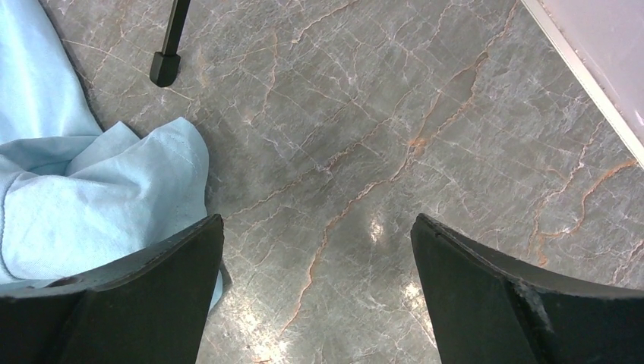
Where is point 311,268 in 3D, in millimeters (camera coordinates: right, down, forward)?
(-5, 52, 202)

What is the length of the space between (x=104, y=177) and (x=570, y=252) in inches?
10.05

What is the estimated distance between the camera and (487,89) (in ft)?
0.651

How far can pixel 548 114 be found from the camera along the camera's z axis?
196mm

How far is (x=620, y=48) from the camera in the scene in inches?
7.74

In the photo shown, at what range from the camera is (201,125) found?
209 millimetres

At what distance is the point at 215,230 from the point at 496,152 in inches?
6.55

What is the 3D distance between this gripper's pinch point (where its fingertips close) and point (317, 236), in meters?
0.055

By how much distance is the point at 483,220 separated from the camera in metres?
0.196

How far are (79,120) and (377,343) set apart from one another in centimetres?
23.5

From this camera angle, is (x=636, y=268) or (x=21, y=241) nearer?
(x=21, y=241)

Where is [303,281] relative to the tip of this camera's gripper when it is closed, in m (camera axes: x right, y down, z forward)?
(-0.009, 0.044, 0.052)

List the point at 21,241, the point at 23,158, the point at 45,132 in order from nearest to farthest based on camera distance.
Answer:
the point at 21,241
the point at 23,158
the point at 45,132

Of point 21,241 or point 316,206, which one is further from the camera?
point 316,206

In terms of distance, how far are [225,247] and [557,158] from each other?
0.684 ft

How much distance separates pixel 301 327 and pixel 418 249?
102 mm

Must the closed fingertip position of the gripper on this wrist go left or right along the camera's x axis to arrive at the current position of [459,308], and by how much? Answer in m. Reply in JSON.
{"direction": "right", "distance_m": 0.043}

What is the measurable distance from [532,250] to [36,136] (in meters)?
0.318

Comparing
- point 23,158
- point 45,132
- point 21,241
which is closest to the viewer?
point 21,241

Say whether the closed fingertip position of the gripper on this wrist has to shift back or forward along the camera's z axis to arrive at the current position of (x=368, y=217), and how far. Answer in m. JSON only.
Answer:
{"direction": "forward", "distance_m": 0.051}

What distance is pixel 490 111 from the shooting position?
0.198 metres

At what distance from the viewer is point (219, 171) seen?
0.207 metres

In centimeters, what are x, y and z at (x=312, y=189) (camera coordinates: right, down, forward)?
(-0.5, 0.4, 20.3)

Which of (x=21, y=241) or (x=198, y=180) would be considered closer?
(x=21, y=241)

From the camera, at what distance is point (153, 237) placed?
0.144 metres

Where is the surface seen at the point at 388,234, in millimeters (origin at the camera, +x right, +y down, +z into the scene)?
(41, 31, 200)

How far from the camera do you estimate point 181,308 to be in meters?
0.103
